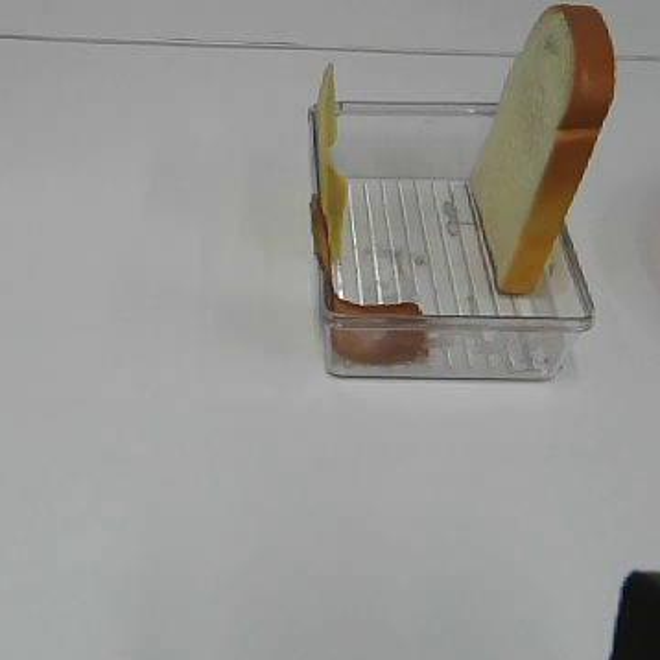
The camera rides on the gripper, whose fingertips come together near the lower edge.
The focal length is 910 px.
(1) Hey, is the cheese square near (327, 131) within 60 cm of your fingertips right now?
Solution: Yes.
